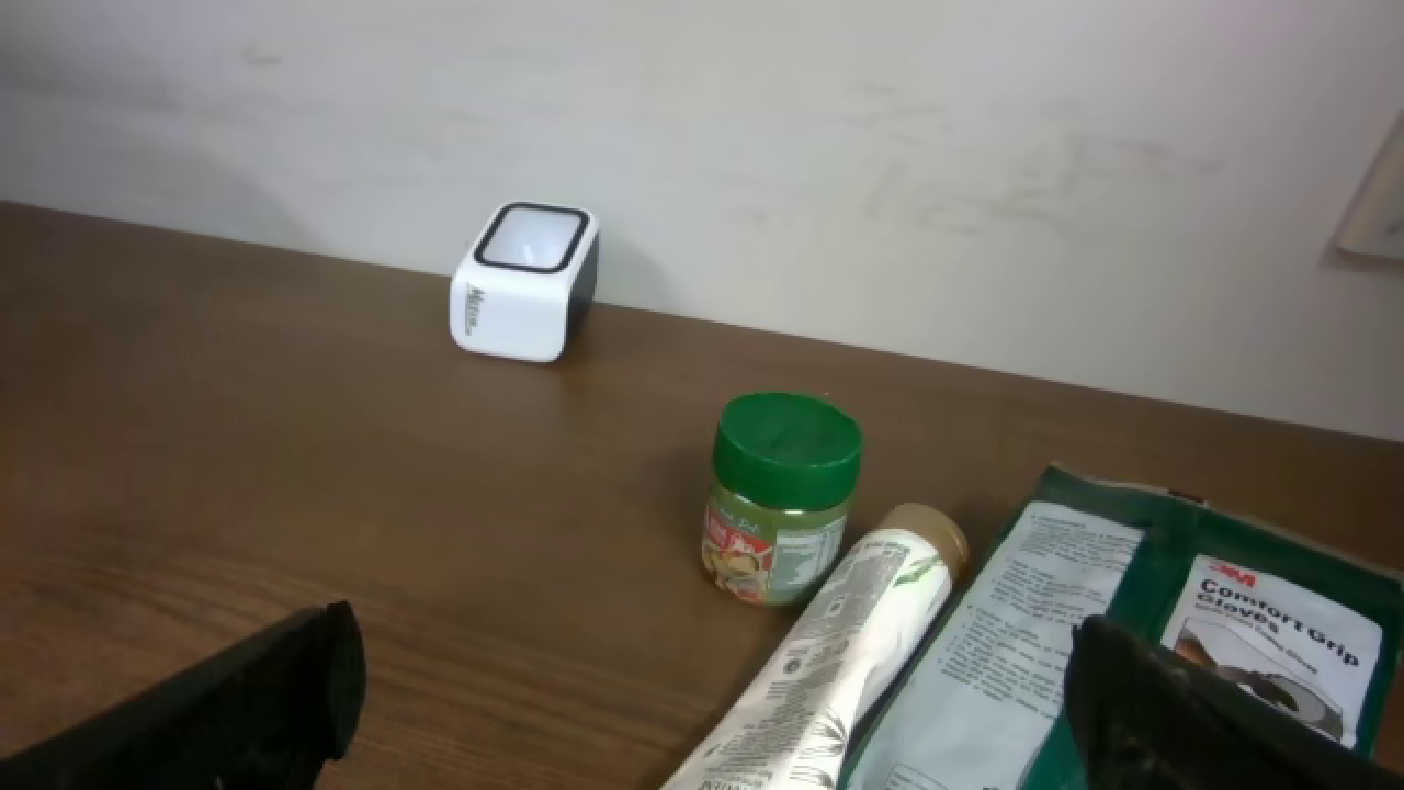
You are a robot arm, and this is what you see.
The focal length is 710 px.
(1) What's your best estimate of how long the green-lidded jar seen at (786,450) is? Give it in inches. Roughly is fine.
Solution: 4
